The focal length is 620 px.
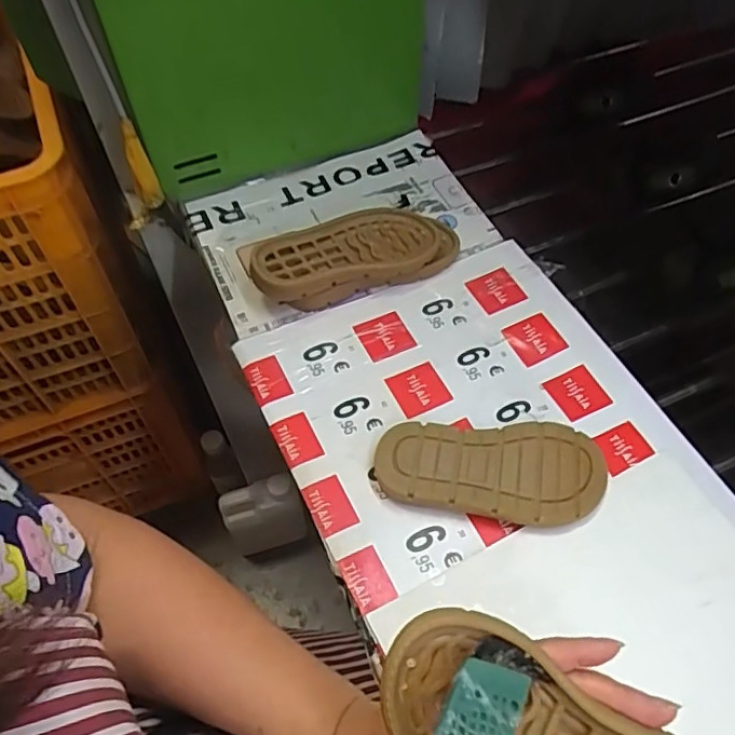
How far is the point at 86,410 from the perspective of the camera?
92.8cm

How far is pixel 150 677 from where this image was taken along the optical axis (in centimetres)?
30.7

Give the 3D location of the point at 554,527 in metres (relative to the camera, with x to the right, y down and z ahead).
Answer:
(0.120, 0.103, 0.386)

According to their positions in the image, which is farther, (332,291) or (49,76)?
(49,76)

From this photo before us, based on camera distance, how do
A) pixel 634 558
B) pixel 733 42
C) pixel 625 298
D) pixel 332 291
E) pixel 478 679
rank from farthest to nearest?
pixel 733 42 → pixel 625 298 → pixel 332 291 → pixel 634 558 → pixel 478 679

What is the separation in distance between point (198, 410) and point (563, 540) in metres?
0.804

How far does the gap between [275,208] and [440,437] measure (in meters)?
0.289

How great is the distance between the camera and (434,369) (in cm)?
47.6

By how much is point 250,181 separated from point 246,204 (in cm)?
2.9

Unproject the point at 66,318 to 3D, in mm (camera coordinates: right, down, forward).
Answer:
(-379, -59, 795)

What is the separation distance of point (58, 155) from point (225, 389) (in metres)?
0.341

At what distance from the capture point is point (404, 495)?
0.396 metres

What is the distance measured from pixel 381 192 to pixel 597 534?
1.218 feet

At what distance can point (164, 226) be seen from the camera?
23.64 inches

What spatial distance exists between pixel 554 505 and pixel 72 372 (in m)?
0.724

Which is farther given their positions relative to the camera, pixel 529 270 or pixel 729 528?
pixel 529 270

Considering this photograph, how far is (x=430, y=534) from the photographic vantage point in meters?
0.393

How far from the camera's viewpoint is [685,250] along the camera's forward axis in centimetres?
57.4

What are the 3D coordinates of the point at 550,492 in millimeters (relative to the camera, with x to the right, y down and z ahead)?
(119, 82, 390)

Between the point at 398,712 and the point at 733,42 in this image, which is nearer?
the point at 398,712

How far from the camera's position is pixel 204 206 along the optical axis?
0.586 meters

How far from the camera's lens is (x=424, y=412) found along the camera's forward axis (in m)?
0.450

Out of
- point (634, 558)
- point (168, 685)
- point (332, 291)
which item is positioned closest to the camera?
point (168, 685)
